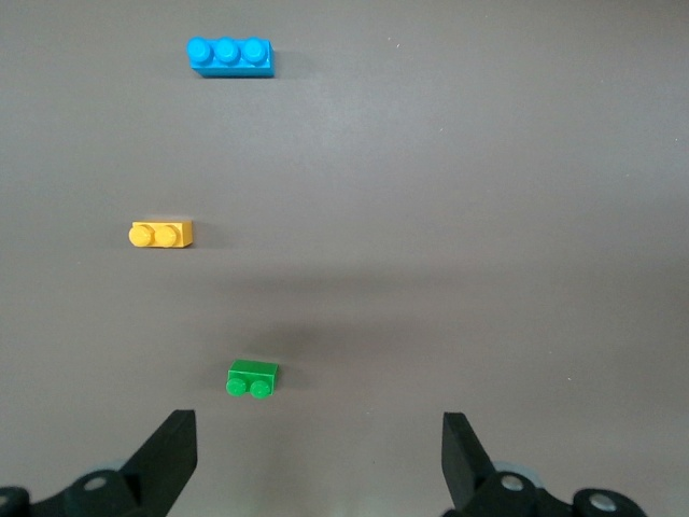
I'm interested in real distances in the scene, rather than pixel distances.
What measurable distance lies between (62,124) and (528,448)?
80.6 centimetres

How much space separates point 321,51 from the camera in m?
0.524

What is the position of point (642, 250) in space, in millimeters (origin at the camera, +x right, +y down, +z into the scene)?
(420, -18, 590)

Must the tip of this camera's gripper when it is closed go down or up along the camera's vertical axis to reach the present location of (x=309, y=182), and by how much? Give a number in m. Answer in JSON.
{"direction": "up", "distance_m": 0.169}

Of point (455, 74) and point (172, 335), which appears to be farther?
point (172, 335)

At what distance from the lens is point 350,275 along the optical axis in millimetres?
582

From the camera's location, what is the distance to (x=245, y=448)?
62.9 cm

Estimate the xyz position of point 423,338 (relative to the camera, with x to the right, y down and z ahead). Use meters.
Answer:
(0.110, 0.109, 0.605)

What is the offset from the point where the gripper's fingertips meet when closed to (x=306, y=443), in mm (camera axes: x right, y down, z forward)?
(-53, 211, 467)

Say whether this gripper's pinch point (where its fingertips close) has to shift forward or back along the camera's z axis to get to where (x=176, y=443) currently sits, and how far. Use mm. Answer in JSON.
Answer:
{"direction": "back", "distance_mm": 32}

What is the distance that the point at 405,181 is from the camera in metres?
0.560

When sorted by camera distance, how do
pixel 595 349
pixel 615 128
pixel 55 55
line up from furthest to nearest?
pixel 595 349, pixel 615 128, pixel 55 55

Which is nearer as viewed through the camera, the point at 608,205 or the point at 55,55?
the point at 55,55

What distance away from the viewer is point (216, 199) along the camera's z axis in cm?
55.6

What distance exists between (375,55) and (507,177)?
237 millimetres

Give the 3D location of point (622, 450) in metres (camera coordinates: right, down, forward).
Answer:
(0.434, 0.296, 0.653)

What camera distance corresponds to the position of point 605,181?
1.868 ft

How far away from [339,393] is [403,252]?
0.751 ft

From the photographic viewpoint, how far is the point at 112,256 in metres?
0.565

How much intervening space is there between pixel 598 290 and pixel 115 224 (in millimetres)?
681

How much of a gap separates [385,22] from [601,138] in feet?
1.067

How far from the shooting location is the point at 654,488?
66.9 cm

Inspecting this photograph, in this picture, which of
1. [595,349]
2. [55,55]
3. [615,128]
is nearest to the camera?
[55,55]

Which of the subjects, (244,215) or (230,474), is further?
(230,474)

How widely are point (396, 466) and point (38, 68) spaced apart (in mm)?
736

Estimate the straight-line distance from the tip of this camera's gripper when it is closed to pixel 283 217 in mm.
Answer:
425

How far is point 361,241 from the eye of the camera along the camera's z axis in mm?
574
